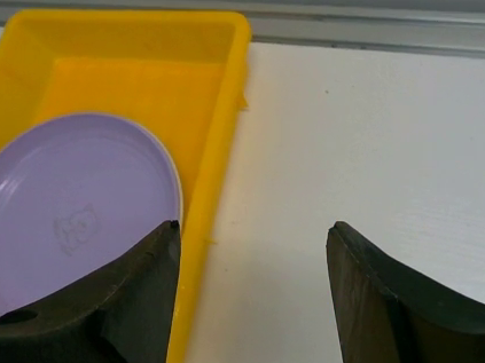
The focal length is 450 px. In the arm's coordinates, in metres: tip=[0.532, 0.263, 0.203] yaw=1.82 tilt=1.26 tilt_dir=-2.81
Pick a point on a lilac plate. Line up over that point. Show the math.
Lilac plate: at (84, 183)
Where the gripper would land: (321, 300)
Gap right in the image ≈ -0.203 m
Gap up in the image ≈ 0.104 m
Image right, in the arm's axes = (cos(yaw), sin(yaw)) = (cos(1.82), sin(1.82)) = (-0.247, 0.969)
Image up, in the arm's axes = (-sin(yaw), cos(yaw)) = (-0.969, -0.247)
Move = gap right · image right + gap up · image up = -0.203 · (-0.247, 0.969) + 0.104 · (-0.969, -0.247) = (-0.051, -0.222) m
Goal = tip + move = (0.532, 0.263) + (-0.051, -0.222) = (0.481, 0.041) m
Distance to move = √((-0.051)² + (-0.222)²) = 0.228 m
Lined up before moving (within 0.02 m)? 0.228 ≥ 0.02, so no
